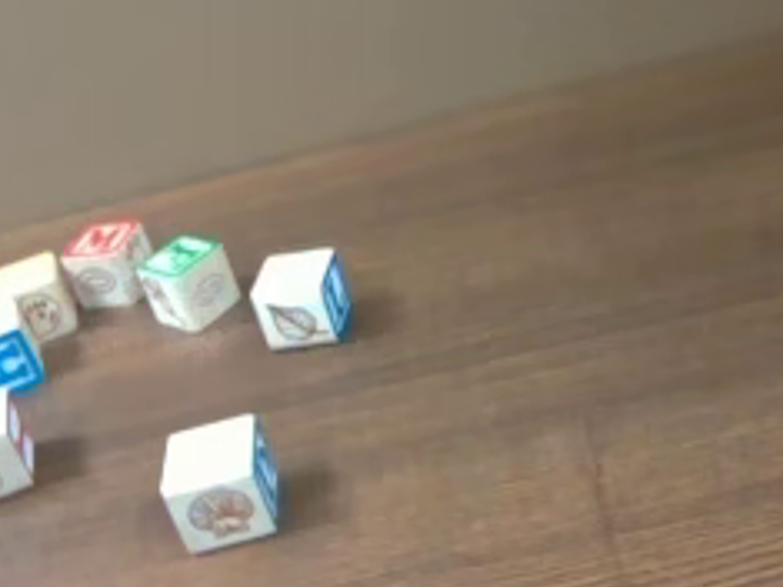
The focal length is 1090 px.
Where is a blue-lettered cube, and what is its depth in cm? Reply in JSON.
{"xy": [301, 288], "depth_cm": 44.5}
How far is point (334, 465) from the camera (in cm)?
38.4
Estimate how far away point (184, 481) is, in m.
0.349
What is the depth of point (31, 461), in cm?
41.0
